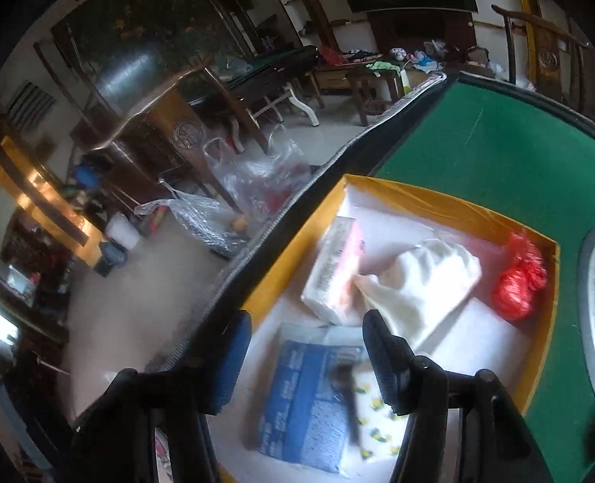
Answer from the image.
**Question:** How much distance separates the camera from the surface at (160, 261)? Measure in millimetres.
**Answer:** 1744 millimetres from the camera.

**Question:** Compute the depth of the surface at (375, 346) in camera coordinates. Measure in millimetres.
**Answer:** The surface at (375, 346) sits about 87 millimetres away.

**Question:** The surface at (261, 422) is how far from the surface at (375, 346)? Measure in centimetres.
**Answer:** Around 12.1 centimetres.

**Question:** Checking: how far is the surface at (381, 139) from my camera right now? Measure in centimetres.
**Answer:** The depth is 29.6 centimetres.

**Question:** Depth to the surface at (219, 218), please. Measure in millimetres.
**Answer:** It's about 645 millimetres away.

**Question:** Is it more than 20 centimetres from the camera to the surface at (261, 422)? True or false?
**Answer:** False.

